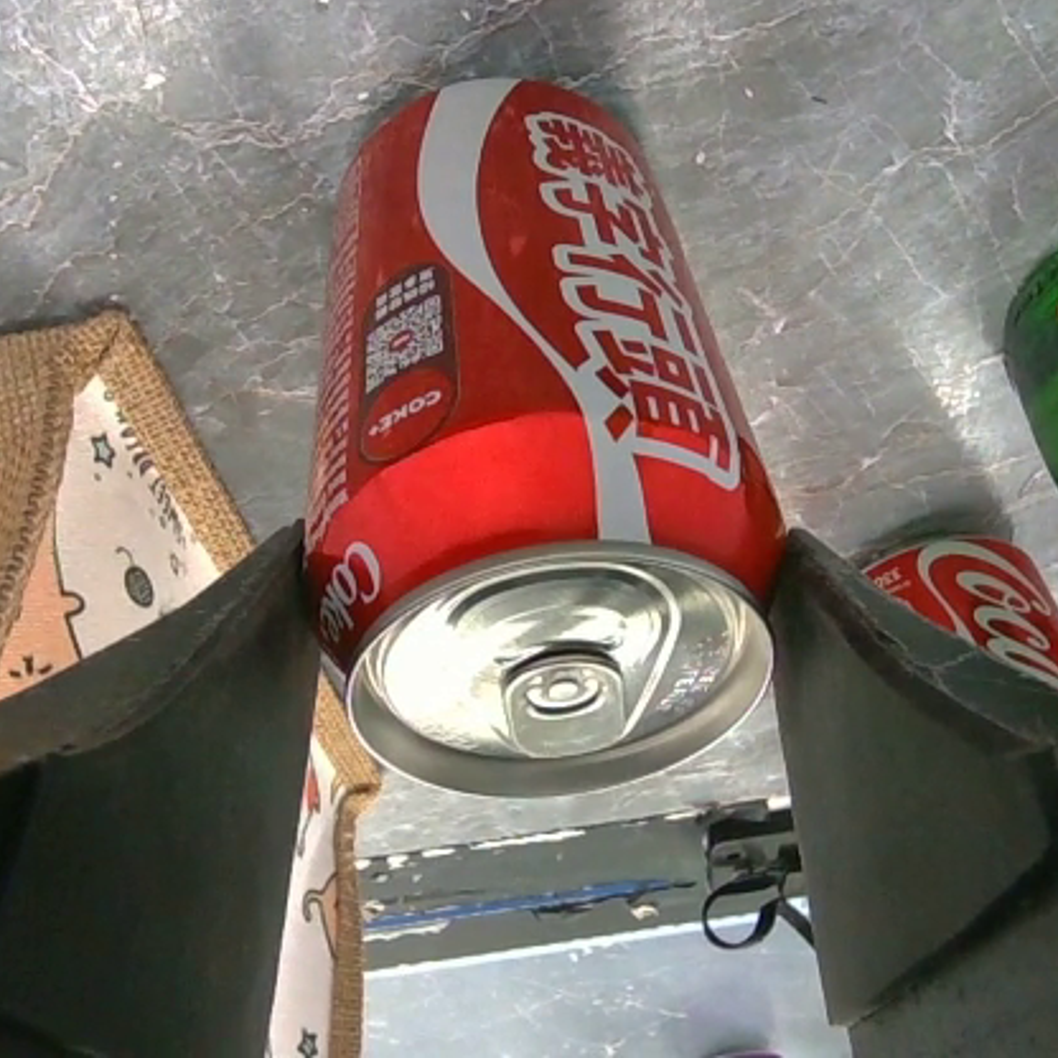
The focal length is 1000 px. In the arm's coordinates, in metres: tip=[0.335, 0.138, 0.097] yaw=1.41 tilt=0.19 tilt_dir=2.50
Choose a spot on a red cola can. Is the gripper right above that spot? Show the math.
Red cola can: at (512, 347)
Going straight down, the gripper lands at: (549, 563)
Error right in the image ≈ -0.005 m
Error up in the image ≈ 0.041 m
Image right, in the arm's axes = (cos(yaw), sin(yaw)) = (cos(1.41), sin(1.41)) = (0.160, 0.987)
Image up, in the arm's axes = (-sin(yaw), cos(yaw)) = (-0.987, 0.160)
Move = error right × image right + error up × image up = -0.005 × (0.160, 0.987) + 0.041 × (-0.987, 0.160) = (-0.041, 0.002) m
New position = tip + move = (0.335, 0.138) + (-0.041, 0.002) = (0.294, 0.140) m
Distance to move = √((-0.041)² + 0.002²) = 0.041 m
Lined up (within 0.02 m)? 0.041 ≥ 0.02, so no
